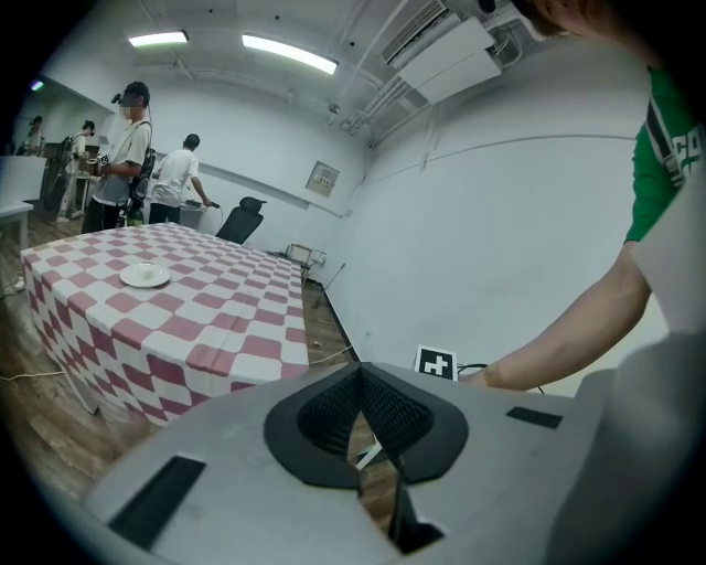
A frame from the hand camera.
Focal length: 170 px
From where the picture was taken, the spot at (x=302, y=192) is about two hundred sixty-four centimetres away.
The spot at (x=252, y=208) sits one hundred thirty-nine centimetres from the camera.
The spot at (x=373, y=336) lies at a distance from the spot at (x=302, y=192) of about two hundred sixty-one centimetres.
